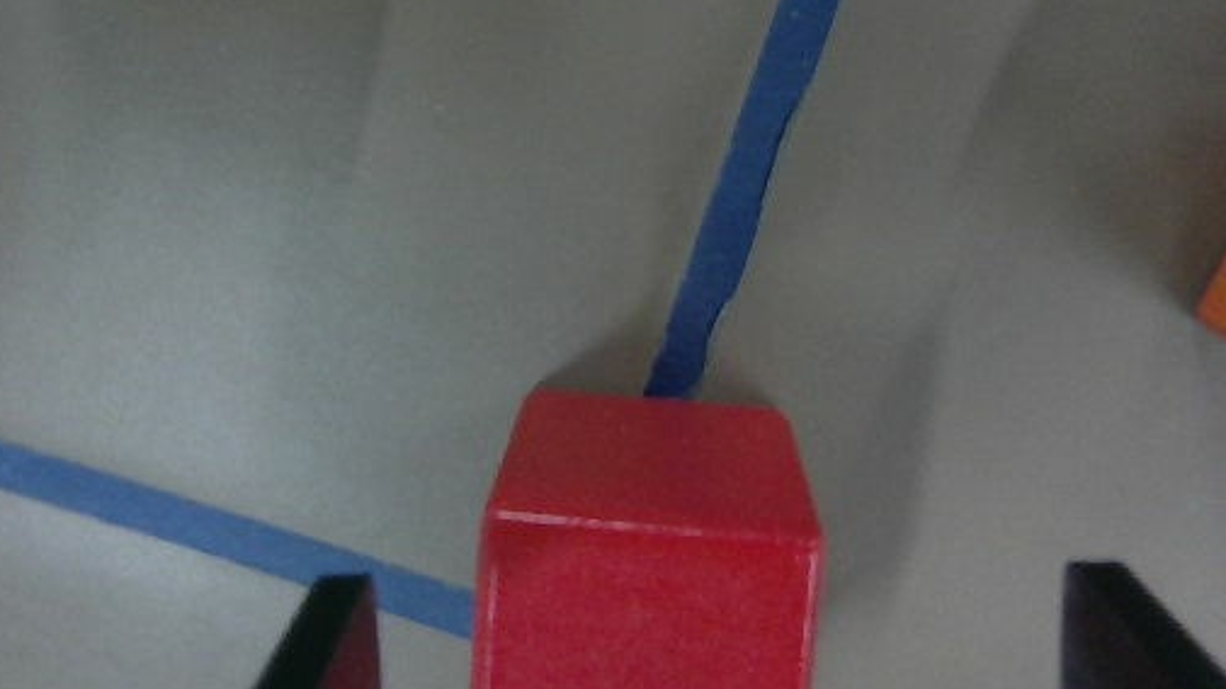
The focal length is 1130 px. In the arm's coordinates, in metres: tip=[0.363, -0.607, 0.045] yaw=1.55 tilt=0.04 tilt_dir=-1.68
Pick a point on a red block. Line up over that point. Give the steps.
Red block: at (649, 610)
Where the gripper would land: (711, 581)
Gap right in the image ≈ -0.009 m
Gap up in the image ≈ -0.004 m
Image right, in the arm's axes = (cos(yaw), sin(yaw)) = (cos(1.55), sin(1.55)) = (0.021, 1.000)
Image up, in the arm's axes = (-sin(yaw), cos(yaw)) = (-1.000, 0.021)
Move = gap right · image right + gap up · image up = -0.009 · (0.021, 1.000) + (-0.004) · (-1.000, 0.021) = (0.004, -0.009) m
Goal = tip + move = (0.363, -0.607) + (0.004, -0.009) = (0.367, -0.616) m
Length of the move = √(0.004² + (-0.009)²) = 0.010 m
Already lined up (within 0.02 m)? 0.010 < 0.02, so yes
